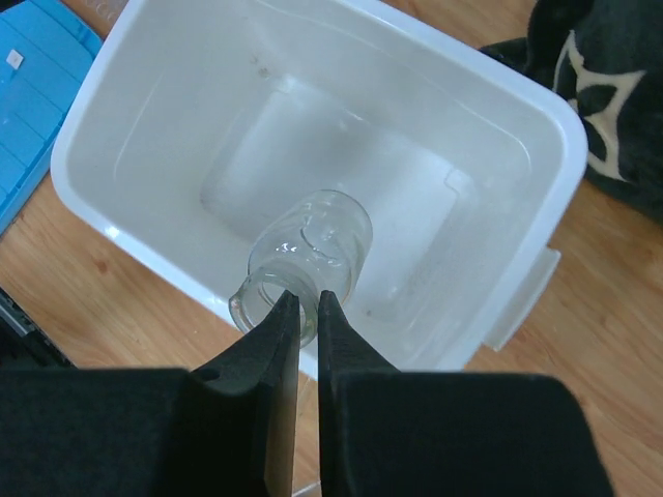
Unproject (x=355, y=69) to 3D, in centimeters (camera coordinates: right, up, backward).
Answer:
(2.4, 15.4, -35.0)

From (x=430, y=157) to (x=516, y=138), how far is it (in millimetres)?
141

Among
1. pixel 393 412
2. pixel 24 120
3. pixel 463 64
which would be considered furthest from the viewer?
pixel 24 120

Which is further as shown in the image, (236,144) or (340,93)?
(236,144)

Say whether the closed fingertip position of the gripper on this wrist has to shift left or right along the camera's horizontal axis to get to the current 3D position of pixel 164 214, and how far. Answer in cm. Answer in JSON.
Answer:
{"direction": "left", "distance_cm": 14.4}

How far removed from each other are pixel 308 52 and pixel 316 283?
285 mm

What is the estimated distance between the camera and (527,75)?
1.259 ft

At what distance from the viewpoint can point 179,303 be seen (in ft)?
1.544

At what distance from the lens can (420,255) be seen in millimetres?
427

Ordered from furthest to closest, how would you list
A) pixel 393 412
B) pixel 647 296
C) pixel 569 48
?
1. pixel 647 296
2. pixel 569 48
3. pixel 393 412

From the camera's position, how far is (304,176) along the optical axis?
1.475ft

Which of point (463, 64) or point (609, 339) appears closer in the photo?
point (463, 64)

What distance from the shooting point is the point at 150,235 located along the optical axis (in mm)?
305

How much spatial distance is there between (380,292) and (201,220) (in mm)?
214

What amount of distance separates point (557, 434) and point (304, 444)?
9.8cm

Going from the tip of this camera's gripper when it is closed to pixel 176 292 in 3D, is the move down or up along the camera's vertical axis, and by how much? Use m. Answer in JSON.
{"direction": "down", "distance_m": 0.035}

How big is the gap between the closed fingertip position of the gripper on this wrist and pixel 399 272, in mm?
294

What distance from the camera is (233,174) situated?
18.24 inches

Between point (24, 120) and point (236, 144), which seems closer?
point (236, 144)

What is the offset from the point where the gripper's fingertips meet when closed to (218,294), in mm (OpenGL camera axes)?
(-69, -14, -127)

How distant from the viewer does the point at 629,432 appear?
1.292 ft

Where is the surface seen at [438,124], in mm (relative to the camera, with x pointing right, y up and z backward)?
(98, 107, -356)

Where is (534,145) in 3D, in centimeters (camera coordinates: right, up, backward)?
(14.2, 6.9, -27.6)

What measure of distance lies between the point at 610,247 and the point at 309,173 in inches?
12.56

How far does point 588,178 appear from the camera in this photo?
38.0cm

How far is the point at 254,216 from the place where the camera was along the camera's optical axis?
18.02 inches

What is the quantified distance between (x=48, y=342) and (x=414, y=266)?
45.9 cm
